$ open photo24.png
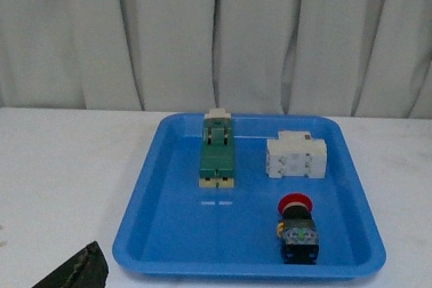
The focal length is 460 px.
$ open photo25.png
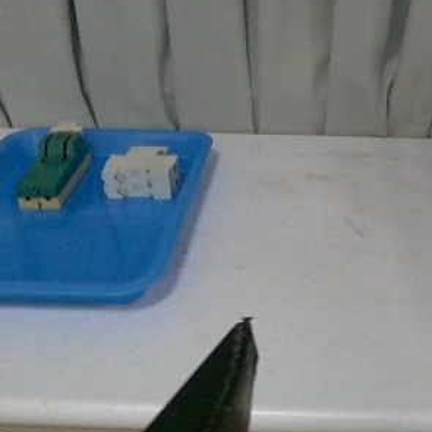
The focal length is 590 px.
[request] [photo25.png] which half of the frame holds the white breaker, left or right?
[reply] left
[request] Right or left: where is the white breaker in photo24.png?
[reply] right
